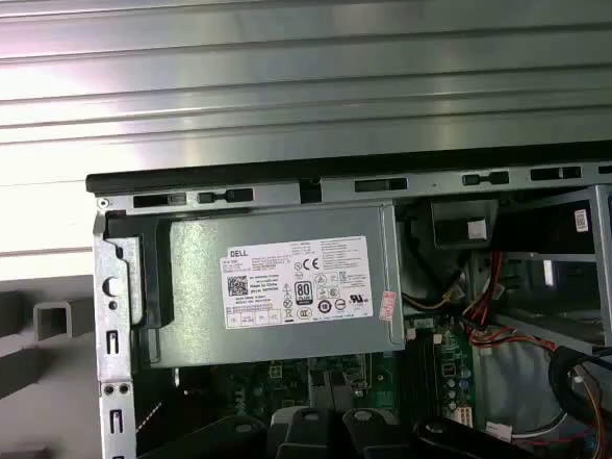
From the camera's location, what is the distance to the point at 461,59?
0.390m

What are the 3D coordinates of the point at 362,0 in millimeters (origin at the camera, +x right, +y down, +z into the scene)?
(54, -218, 390)

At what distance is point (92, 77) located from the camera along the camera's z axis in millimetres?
379

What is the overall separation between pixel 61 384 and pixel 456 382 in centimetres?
34.5

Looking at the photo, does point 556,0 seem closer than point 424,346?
No

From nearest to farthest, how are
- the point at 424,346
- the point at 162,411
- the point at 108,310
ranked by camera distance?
the point at 108,310
the point at 162,411
the point at 424,346

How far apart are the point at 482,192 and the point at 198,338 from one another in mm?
166

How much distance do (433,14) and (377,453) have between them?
40.7 cm

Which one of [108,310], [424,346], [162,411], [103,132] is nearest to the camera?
[108,310]

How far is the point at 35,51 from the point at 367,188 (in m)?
0.362

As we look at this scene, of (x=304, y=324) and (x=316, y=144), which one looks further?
(x=316, y=144)

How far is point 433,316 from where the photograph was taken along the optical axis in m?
0.359

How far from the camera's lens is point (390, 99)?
38.6cm

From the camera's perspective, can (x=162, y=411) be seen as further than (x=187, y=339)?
Yes

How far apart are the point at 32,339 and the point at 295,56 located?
35.0cm

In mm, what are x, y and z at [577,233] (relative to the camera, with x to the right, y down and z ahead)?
(158, 2, 239)

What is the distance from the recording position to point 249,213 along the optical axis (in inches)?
8.48

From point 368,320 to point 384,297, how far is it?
0.048 feet

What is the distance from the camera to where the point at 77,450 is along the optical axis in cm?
35.5

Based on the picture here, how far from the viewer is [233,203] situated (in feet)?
0.679

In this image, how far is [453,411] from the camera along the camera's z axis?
0.349m

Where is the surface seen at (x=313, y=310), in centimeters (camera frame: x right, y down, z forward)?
(0.4, 4.2, 21.5)

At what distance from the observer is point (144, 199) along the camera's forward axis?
0.676ft
